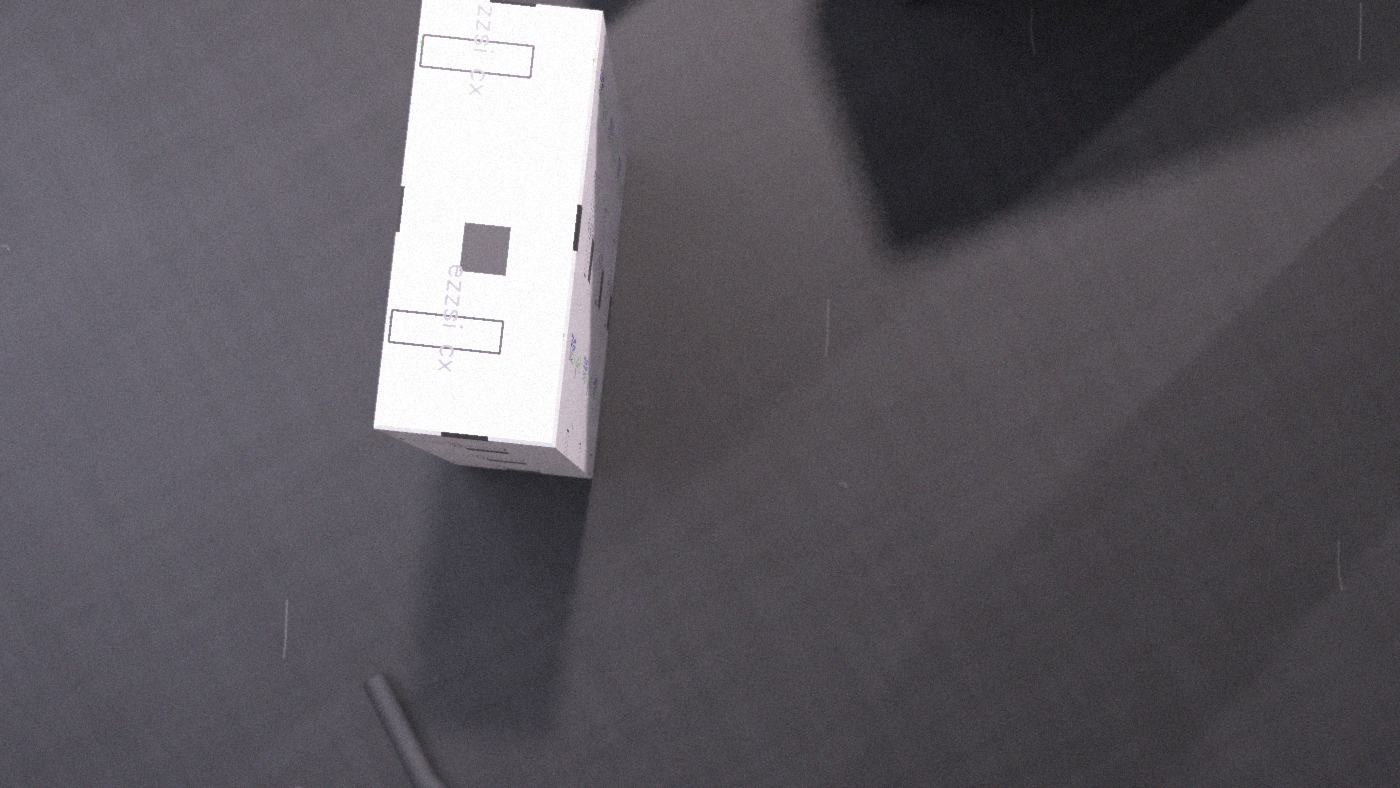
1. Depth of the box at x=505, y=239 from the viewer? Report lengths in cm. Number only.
49.4
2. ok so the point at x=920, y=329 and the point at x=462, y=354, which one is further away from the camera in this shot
point at x=920, y=329
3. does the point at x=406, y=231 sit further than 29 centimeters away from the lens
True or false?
True.
